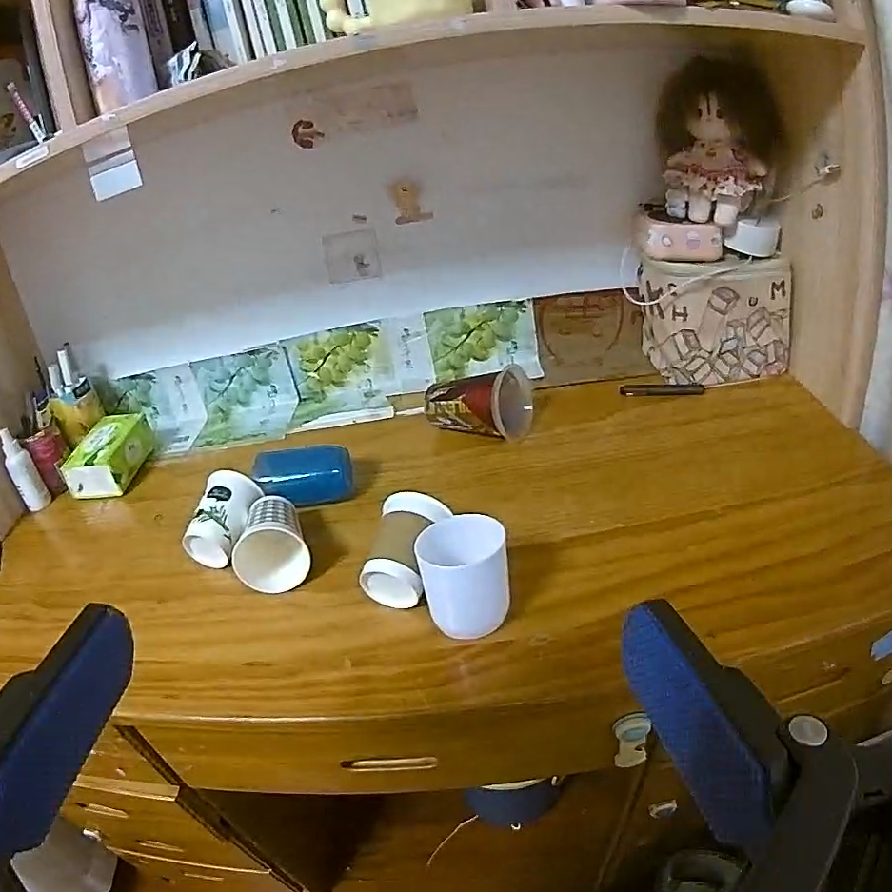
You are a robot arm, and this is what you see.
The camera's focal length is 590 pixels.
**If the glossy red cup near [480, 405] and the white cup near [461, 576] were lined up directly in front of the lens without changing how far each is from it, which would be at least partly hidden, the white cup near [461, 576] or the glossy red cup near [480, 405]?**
the glossy red cup

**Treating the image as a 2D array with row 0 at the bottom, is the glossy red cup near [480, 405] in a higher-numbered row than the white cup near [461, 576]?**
yes

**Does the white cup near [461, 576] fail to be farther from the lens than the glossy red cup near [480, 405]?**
yes

